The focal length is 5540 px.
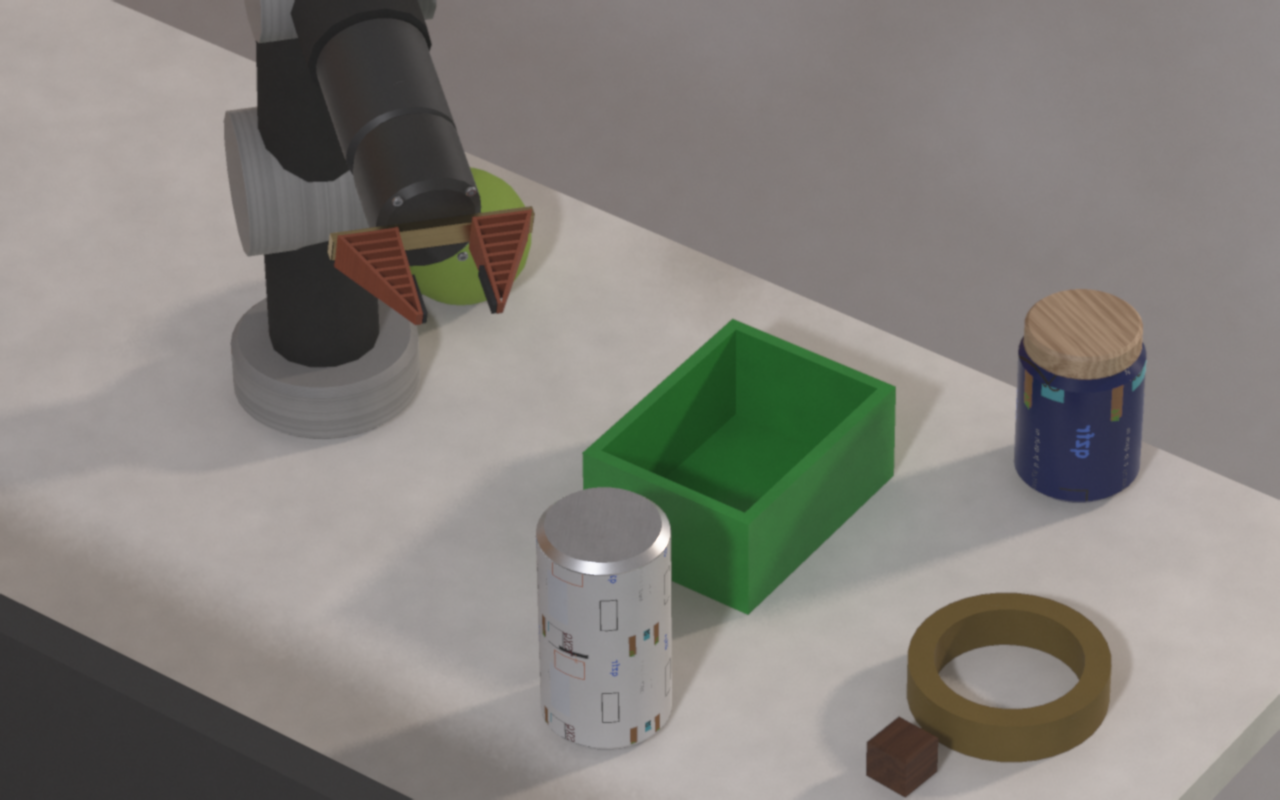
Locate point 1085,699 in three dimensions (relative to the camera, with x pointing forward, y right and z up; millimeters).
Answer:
(2759, 222, -149)

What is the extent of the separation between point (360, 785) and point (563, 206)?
816mm

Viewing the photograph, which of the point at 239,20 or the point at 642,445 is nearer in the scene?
the point at 642,445

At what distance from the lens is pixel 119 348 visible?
3.03 m

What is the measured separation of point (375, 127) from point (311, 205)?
0.38 m

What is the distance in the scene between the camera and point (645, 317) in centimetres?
304.7

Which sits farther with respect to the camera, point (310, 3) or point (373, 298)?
point (373, 298)

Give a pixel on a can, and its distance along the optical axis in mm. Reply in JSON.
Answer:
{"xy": [604, 618], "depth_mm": 2711}

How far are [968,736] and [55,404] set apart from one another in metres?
0.56

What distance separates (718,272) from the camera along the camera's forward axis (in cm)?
307.8

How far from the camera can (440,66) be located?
476.1 cm

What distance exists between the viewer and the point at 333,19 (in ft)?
8.37

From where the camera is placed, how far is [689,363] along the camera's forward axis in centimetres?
291.6

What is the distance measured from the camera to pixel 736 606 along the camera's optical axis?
9.354 feet

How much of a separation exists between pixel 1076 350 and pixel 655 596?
0.29 meters

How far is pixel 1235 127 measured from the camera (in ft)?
15.35

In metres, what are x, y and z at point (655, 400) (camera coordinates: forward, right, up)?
(2.892, 0.008, 0.000)
